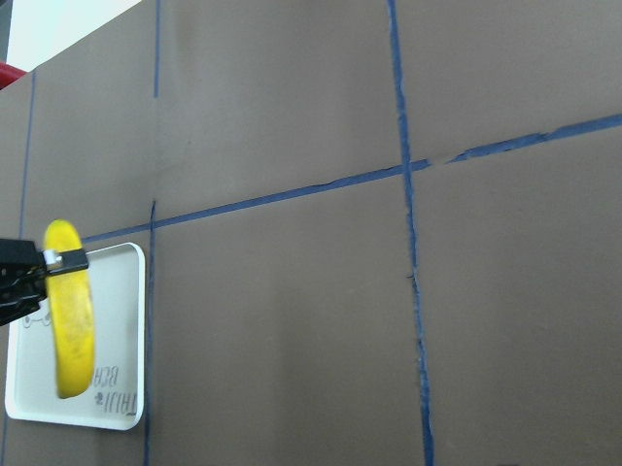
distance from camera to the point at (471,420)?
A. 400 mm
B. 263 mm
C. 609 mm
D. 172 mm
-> A. 400 mm
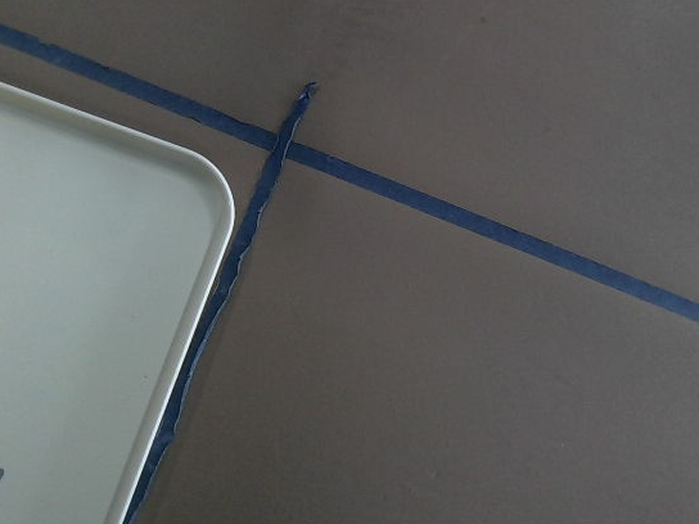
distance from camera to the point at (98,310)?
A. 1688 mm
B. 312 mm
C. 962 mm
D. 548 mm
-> B. 312 mm
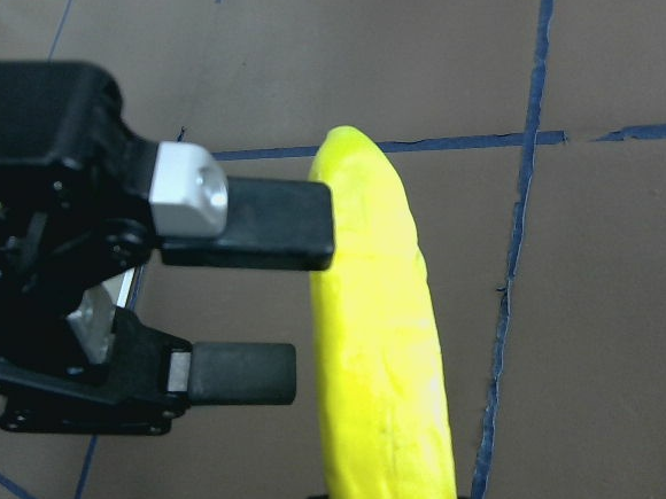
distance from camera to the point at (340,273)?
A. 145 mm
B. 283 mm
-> A. 145 mm
